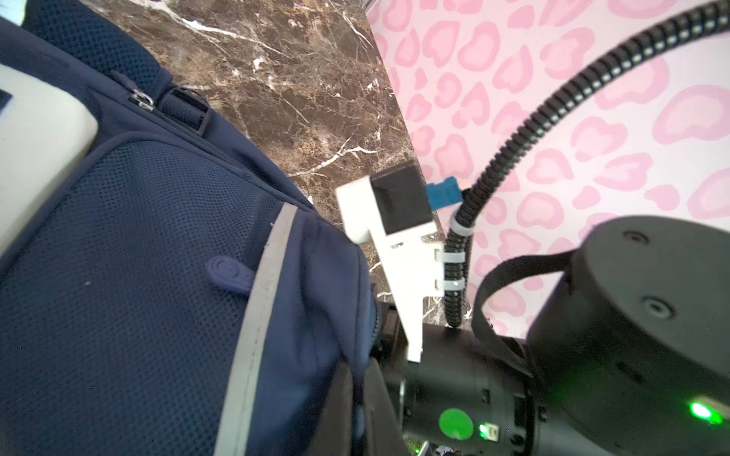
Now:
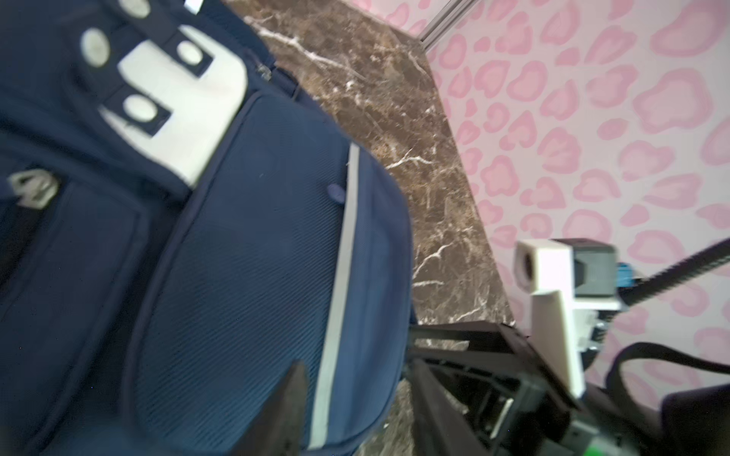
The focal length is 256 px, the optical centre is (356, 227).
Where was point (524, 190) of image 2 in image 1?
[479, 172]
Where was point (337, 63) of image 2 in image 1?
[237, 34]
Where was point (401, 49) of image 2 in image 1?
[332, 8]
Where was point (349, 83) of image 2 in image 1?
[257, 61]
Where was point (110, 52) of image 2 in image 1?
out of view
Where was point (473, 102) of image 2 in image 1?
[423, 72]
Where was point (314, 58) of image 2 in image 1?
[198, 28]
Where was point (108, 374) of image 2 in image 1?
out of view
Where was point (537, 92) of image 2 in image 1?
[490, 60]
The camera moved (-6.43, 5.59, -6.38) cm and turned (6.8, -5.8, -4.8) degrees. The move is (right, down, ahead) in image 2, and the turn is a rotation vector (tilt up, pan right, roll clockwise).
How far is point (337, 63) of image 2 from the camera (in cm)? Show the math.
Match in image 1: (237, 34)
Lens distortion: small, but non-square pixels can throw off triangulation
Depth by eye: about 41.3 cm
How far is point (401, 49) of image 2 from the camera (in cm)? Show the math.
Match in image 1: (332, 8)
Lens distortion: small, but non-square pixels can throw off triangulation
Depth by eye: about 55.9 cm
